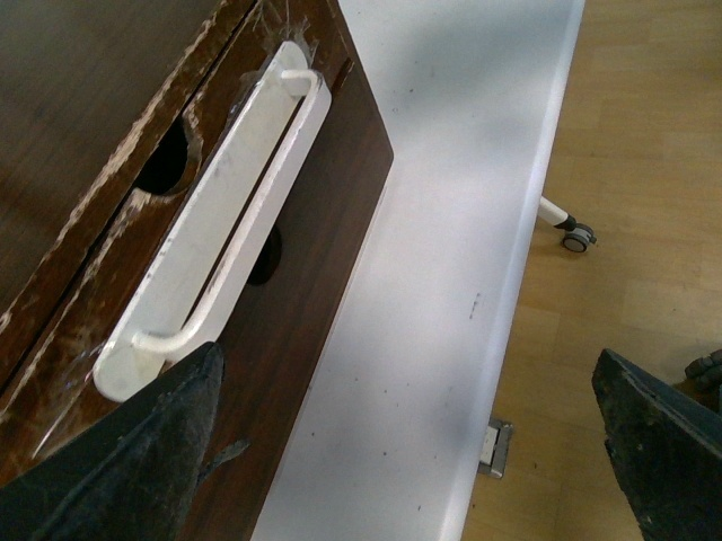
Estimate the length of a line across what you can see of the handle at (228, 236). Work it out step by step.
Real size ~ 3.9 cm
Edges: (183, 210), (258, 253)
Size in the image = sqrt((258 - 183)**2 + (253 - 210)**2) = 86 px
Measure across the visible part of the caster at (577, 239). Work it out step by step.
Real size ~ 6.7 cm
Edges: (568, 248), (591, 228)
Size in the image = sqrt((591 - 568)**2 + (248 - 228)**2) = 30 px
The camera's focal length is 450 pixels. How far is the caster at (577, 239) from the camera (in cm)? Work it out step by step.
Depth = focal length * real size / size in the image = 450 * 6.7 / 30 = 100.5 cm
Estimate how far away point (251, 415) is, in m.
0.264
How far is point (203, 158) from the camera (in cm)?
20.6
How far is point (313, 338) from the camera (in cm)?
31.8
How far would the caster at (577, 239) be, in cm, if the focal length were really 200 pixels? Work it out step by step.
Depth = focal length * real size / size in the image = 200 * 6.7 / 30 = 44.7 cm
